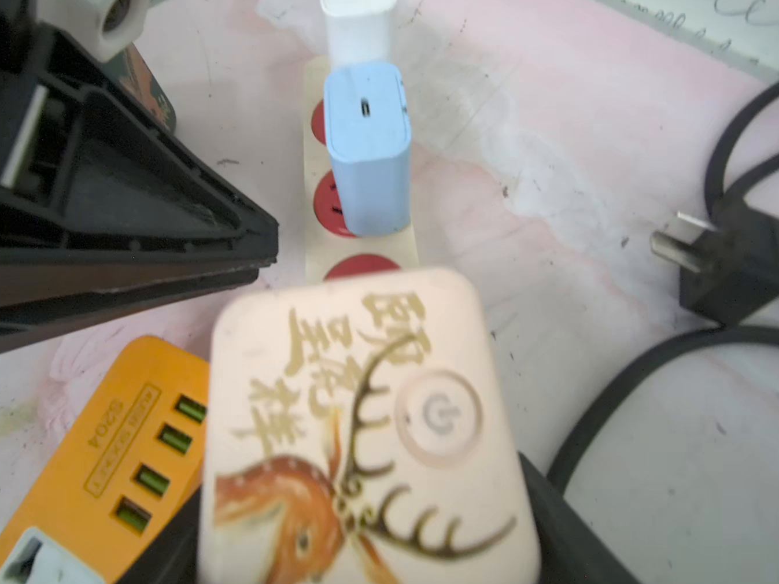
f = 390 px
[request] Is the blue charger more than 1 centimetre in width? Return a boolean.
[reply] True
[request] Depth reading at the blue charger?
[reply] The depth is 13.6 centimetres.
